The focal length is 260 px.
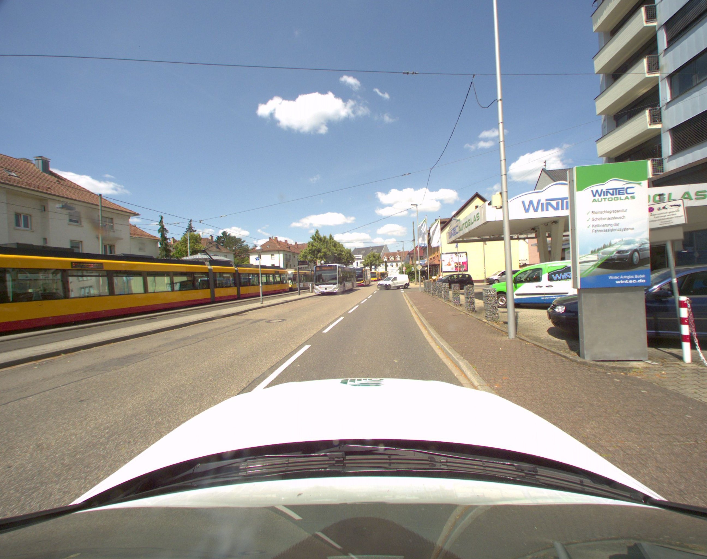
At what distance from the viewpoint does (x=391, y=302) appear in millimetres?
16318

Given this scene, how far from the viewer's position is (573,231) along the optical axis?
4.17 m

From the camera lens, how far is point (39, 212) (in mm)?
23853

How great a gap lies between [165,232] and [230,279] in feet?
119

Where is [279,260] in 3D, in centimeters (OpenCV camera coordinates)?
(-2222, -492, 7468)

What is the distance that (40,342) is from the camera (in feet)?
26.5

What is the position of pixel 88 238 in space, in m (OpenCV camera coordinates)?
(-27.65, -3.98, 27.10)

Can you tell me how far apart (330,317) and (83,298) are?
36.8 feet

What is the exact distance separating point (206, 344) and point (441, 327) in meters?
6.12

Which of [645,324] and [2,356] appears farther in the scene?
[2,356]

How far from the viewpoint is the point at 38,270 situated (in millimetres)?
12085

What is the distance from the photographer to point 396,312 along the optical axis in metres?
11.7

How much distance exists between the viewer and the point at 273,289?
3045 cm

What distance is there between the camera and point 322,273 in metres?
25.7

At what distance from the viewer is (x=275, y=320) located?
995 cm

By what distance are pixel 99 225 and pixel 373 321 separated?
2904 cm

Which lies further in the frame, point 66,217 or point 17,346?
point 66,217

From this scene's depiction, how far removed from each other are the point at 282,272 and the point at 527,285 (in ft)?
91.7

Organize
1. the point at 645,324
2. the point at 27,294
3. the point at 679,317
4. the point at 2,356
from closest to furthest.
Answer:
the point at 679,317 < the point at 645,324 < the point at 2,356 < the point at 27,294

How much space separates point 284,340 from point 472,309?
279 inches

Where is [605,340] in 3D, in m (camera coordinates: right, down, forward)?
(3.90, 0.98, 4.17)

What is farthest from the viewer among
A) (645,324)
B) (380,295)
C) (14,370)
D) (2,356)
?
(380,295)

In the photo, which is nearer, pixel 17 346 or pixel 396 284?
pixel 17 346
